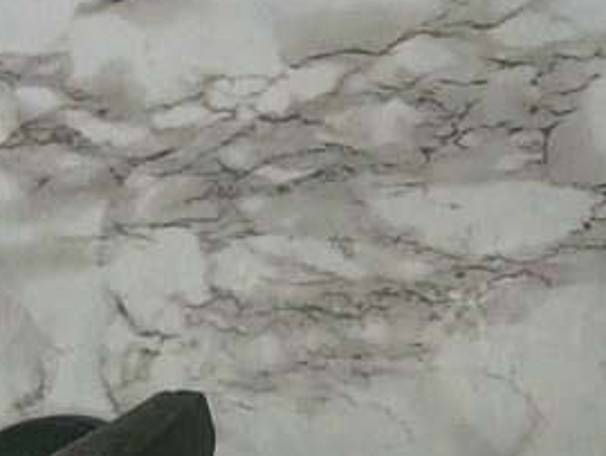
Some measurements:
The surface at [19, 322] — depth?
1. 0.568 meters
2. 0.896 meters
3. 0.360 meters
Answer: 3.
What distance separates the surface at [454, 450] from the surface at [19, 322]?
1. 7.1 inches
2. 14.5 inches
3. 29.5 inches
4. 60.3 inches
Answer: 1.
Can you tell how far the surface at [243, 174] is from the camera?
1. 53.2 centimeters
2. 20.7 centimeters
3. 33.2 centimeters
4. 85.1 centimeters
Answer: 3.
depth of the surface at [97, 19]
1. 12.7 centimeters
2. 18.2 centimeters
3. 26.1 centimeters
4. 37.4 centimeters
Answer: 4.
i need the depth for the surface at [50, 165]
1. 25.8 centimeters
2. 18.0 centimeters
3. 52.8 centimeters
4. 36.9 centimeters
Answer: 4.
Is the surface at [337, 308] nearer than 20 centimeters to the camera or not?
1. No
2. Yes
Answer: 1.
